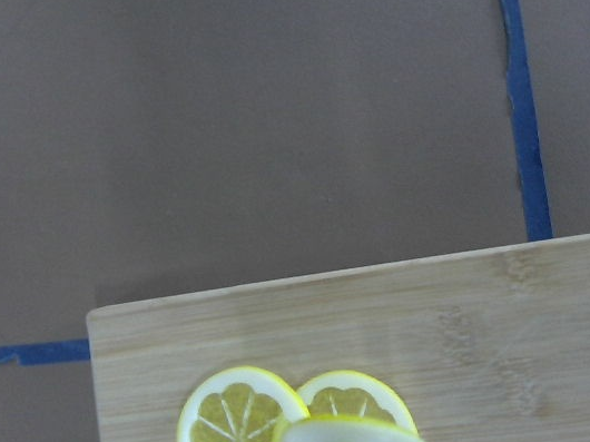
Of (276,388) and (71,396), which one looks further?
(71,396)

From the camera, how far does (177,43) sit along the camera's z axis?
0.809ft

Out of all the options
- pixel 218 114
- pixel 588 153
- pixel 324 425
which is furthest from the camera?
pixel 218 114

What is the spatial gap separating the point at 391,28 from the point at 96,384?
0.210m

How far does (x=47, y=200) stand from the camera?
0.257 meters

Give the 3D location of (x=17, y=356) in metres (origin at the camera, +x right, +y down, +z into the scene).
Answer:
(-0.135, 0.066, 0.257)

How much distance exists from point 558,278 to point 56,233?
230mm

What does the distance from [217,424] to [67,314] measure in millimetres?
92

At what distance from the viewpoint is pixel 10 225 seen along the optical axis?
0.853 ft

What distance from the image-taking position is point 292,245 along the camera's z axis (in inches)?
9.29

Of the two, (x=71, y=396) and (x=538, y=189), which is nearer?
(x=538, y=189)

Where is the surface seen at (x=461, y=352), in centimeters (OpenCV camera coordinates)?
(6.9, 5.4, 21.2)

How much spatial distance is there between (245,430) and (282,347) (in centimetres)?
3.8

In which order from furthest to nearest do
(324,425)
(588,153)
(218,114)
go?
1. (218,114)
2. (588,153)
3. (324,425)

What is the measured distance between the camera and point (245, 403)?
223 millimetres

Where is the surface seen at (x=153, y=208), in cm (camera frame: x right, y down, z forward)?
(-6.8, -0.6, 24.8)

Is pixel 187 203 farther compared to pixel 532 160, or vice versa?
pixel 187 203

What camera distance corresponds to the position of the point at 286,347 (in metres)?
0.225

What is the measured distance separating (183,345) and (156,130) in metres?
0.101

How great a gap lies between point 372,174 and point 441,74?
0.054m

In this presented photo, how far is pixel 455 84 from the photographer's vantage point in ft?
0.735

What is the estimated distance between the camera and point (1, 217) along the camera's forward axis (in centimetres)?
26.1

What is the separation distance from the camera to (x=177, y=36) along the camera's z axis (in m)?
0.247
